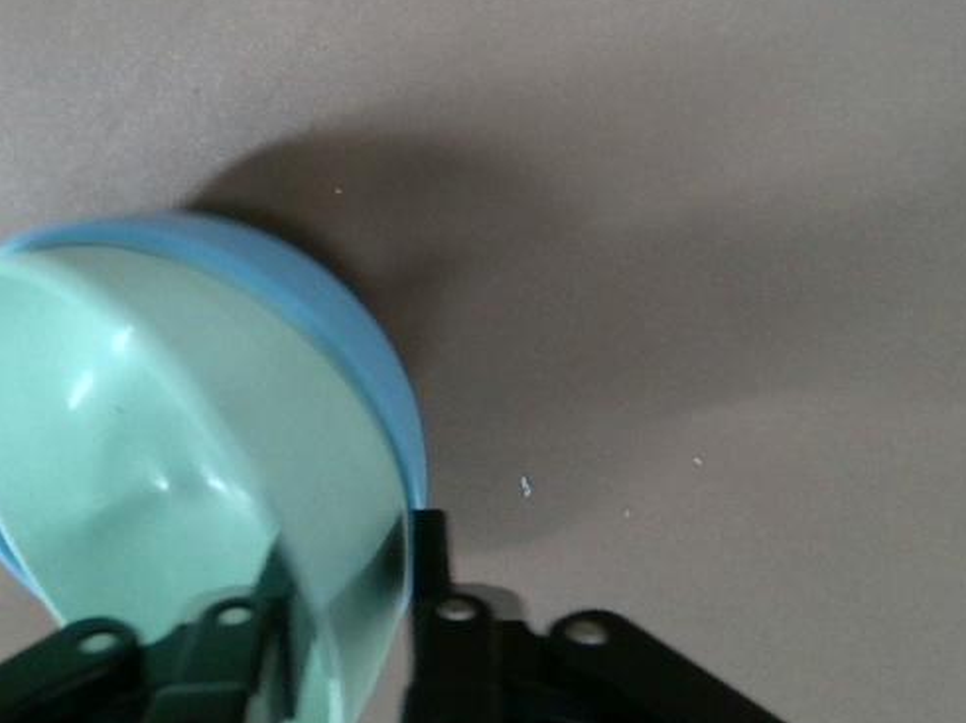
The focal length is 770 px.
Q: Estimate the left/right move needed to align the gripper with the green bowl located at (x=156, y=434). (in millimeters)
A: left by 59
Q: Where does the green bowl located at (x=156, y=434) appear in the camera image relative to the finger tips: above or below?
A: above
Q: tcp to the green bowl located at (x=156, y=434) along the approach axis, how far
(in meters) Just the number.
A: 0.047
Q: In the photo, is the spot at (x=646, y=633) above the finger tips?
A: no
